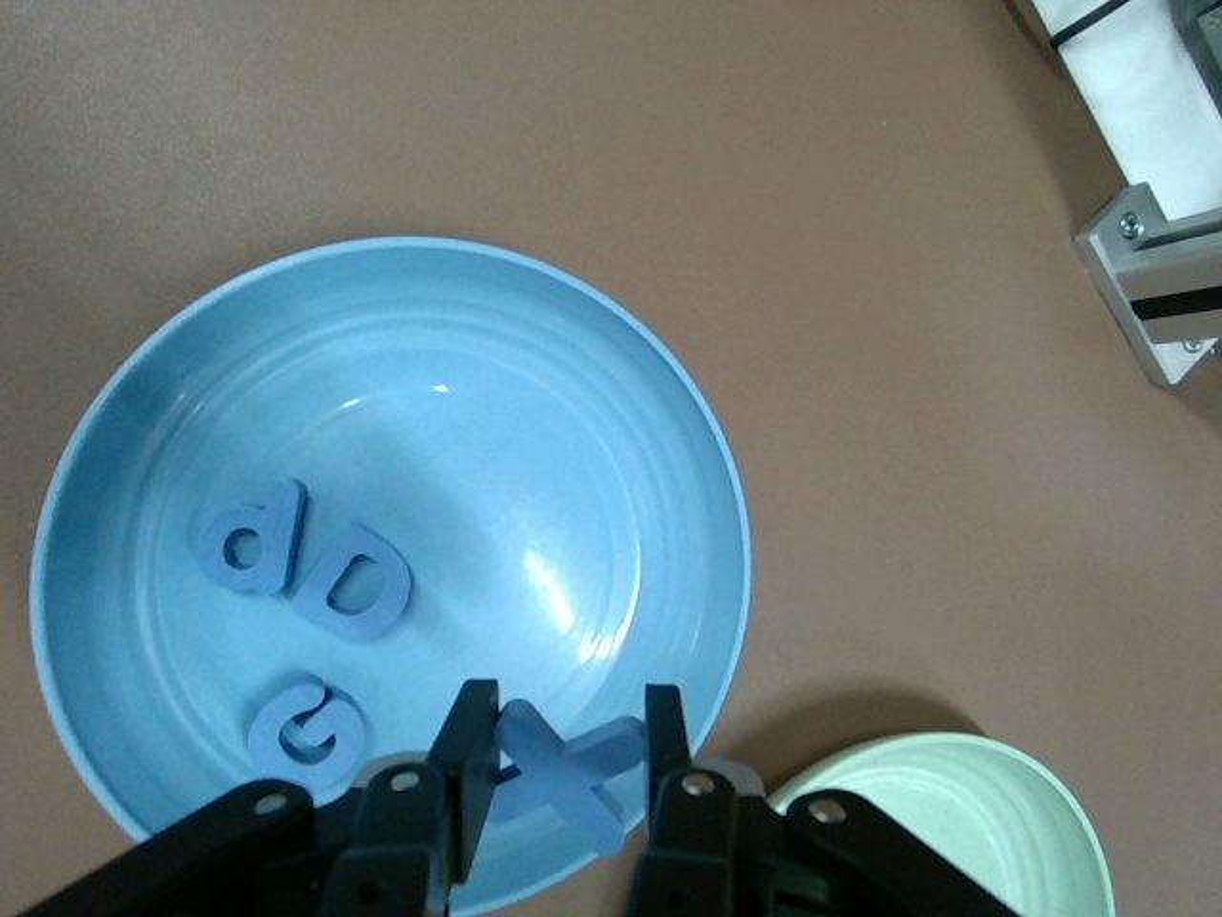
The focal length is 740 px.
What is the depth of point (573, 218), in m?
0.245
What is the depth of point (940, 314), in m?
0.291
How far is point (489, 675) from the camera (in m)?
0.239
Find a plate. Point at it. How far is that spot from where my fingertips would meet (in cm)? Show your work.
Where the fingertips would meet: at (570, 746), depth ≈ 16.4 cm
Plate: at (464, 405), depth ≈ 23.3 cm
Forward = object depth − fingertip depth = 23.3 − 16.4 = 6.9 cm
Right of the fingertips ≈ -3.7 cm
Down from the fingertips ≈ -8.1 cm
Total distance = √(forward² + right² + down²) = √(6.9² + (-3.7)² + (-8.1)²) = 11.3 cm
